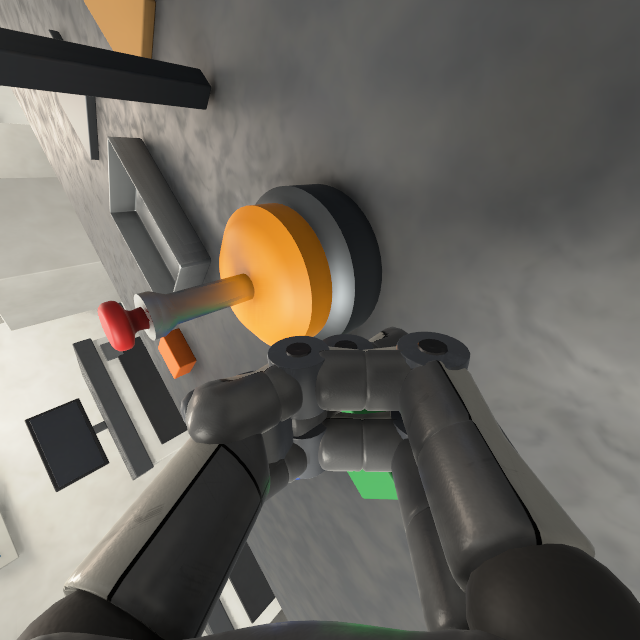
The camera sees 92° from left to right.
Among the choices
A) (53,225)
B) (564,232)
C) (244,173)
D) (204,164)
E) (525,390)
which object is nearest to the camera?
(564,232)

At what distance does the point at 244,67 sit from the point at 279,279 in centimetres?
18.3

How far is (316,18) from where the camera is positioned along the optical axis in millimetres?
182

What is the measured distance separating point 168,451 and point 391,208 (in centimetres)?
288.0

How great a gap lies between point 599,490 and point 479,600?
18.4cm

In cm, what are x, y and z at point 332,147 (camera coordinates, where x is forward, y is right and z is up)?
(20.4, 0.8, 11.5)

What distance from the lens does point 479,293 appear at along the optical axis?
16.9 cm

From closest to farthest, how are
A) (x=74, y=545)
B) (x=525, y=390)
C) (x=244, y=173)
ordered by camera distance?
1. (x=525, y=390)
2. (x=244, y=173)
3. (x=74, y=545)

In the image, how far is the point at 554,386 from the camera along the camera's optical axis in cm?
15.8

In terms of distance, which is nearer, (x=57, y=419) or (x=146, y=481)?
(x=57, y=419)

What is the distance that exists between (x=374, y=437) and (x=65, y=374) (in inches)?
238.09

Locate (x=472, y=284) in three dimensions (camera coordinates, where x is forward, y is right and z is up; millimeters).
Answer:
(170, 85, 20)

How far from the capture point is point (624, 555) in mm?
161

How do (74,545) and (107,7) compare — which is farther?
(74,545)

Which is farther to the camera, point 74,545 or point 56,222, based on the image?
point 74,545

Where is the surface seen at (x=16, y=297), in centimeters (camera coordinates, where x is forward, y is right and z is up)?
(262.5, -260.5, 19.3)

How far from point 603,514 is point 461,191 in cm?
18.6

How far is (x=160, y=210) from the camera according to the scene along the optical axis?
370 mm

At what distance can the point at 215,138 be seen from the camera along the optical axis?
29.1cm

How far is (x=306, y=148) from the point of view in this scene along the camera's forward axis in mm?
219

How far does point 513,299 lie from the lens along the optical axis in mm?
158

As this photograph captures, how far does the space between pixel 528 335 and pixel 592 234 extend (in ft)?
0.175

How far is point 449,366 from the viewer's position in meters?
0.070
